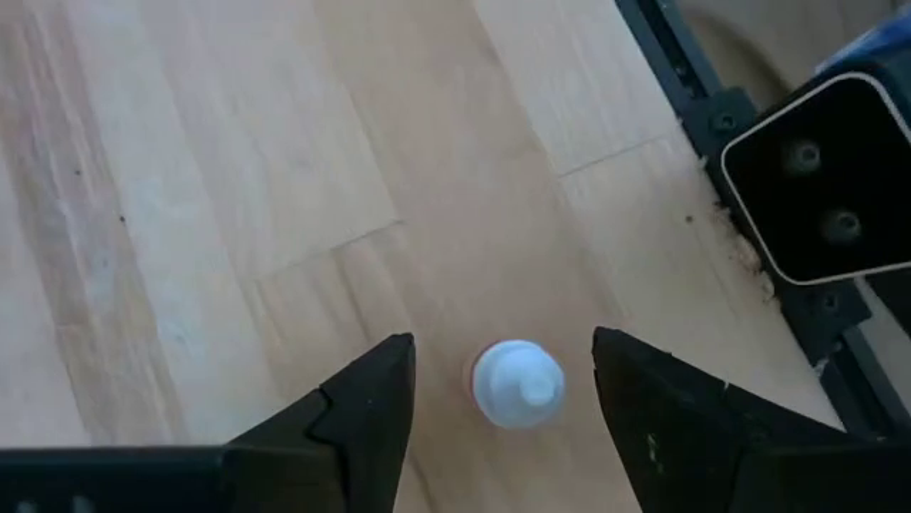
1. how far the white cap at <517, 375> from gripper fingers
It's 2.9 cm.
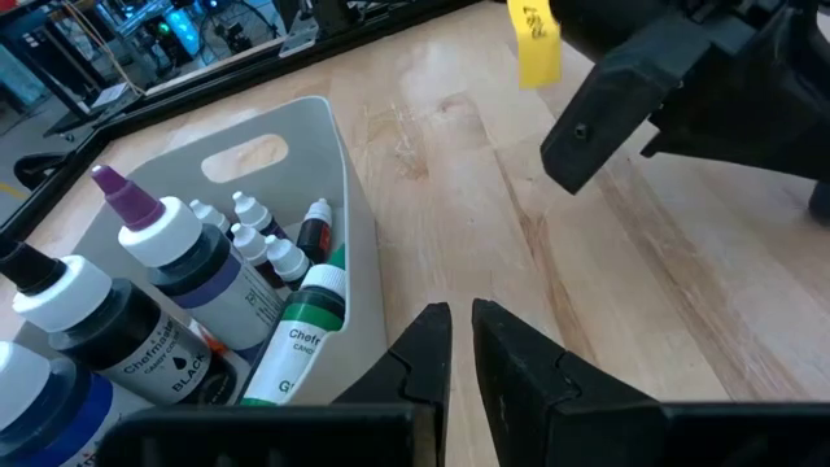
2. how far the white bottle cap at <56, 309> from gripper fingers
It's 14.4 cm.
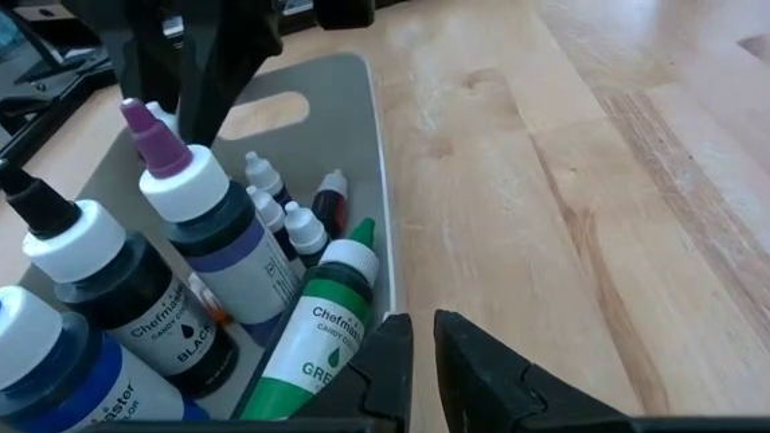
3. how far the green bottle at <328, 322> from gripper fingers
It's 6.4 cm.
